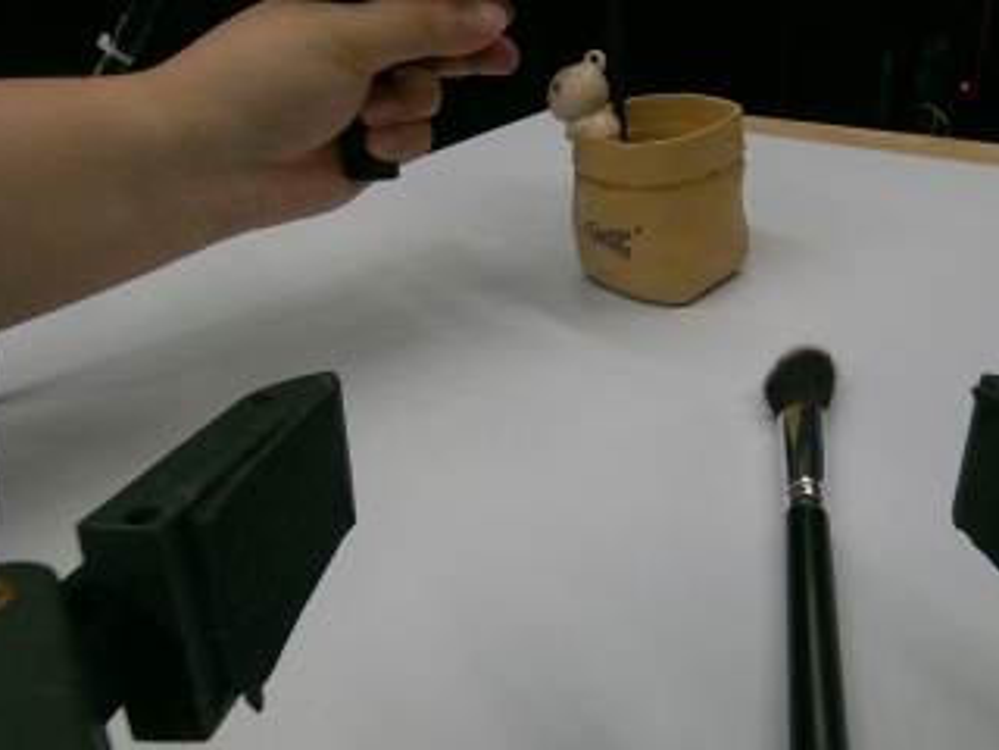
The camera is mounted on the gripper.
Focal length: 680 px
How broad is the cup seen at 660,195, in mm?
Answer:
75
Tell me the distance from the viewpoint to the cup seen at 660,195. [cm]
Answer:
28.3
